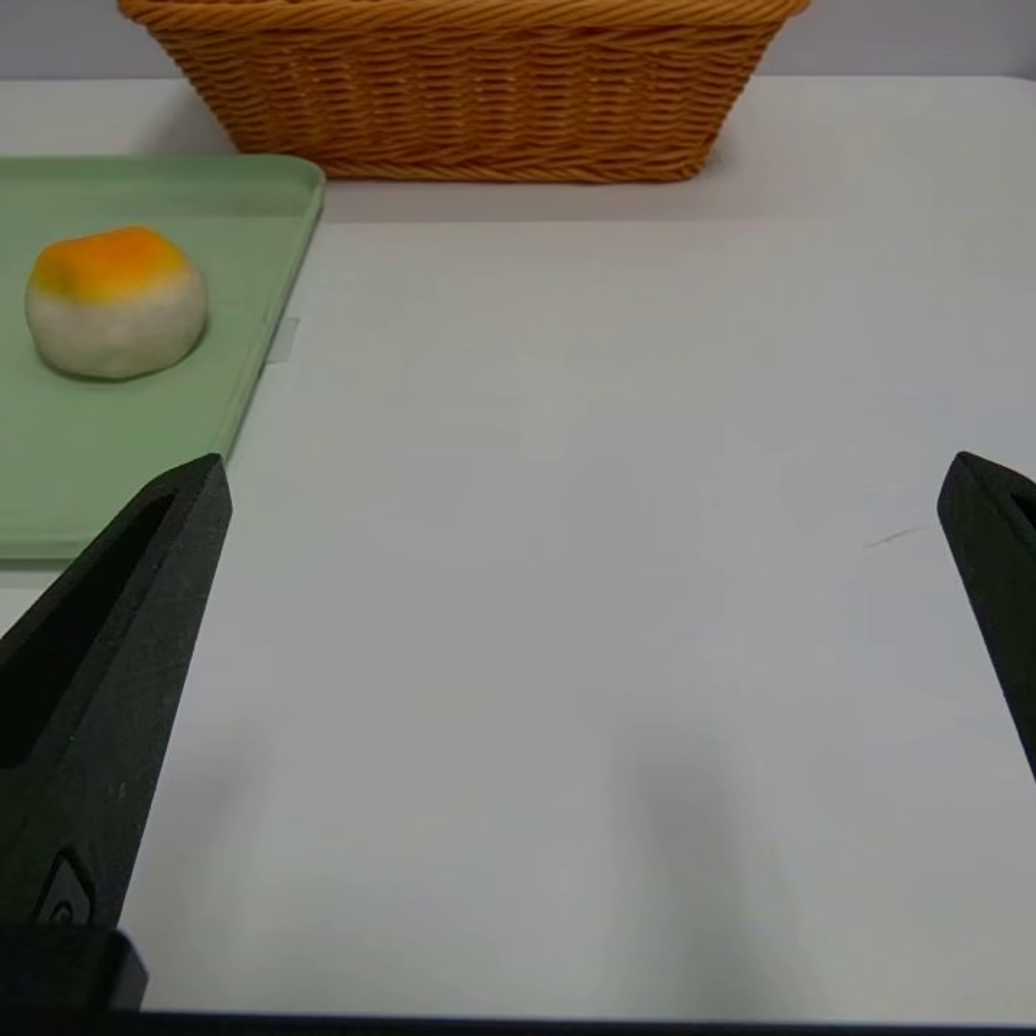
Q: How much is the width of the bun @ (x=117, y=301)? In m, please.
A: 0.062 m.
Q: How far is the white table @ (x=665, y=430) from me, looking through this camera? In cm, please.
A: 31.0 cm.
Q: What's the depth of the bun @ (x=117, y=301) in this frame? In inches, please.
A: 12.3 in.
